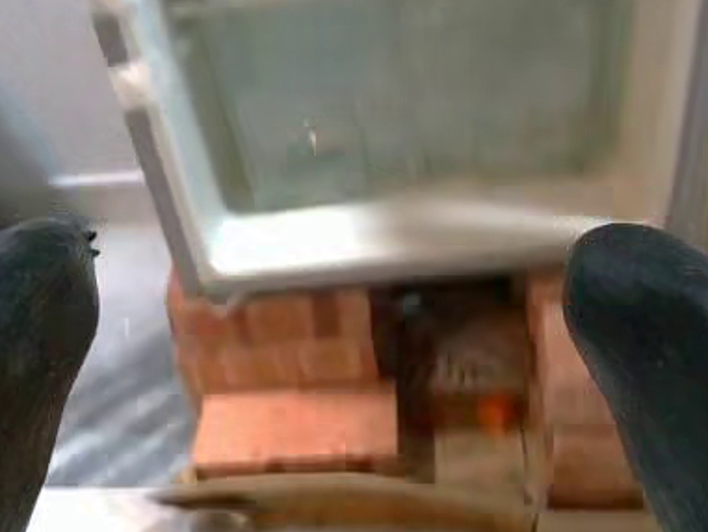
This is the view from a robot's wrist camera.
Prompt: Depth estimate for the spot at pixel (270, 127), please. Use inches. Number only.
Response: 27.5

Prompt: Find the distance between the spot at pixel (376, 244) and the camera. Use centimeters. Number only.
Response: 70.9

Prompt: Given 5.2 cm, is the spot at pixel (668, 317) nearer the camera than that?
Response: no

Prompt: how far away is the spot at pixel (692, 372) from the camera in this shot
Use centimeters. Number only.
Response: 7.8

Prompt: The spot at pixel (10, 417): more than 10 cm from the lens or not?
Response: no

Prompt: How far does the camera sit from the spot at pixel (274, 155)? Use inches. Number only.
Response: 28.3

